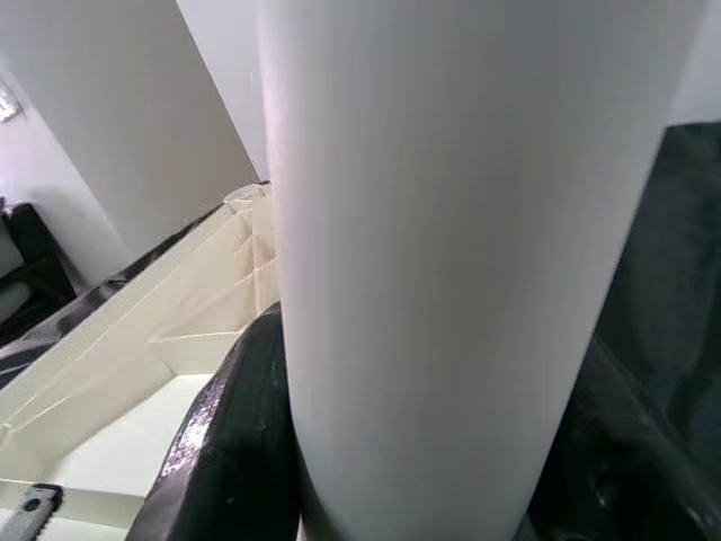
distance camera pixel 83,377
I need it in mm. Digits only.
310
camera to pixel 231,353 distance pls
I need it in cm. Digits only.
7.0
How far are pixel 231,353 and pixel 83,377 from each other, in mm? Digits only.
301
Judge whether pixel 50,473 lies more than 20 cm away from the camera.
yep
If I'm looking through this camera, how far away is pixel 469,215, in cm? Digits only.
4.8
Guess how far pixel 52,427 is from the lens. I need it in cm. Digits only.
29.0
